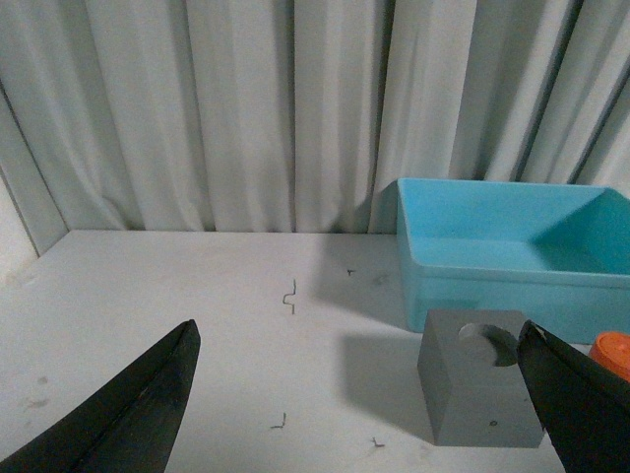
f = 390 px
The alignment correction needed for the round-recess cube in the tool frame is 11.8 cm right and 17.6 cm down.
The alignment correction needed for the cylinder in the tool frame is 24.2 cm right and 17.5 cm down.
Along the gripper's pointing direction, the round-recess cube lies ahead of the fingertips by 13.4 cm.
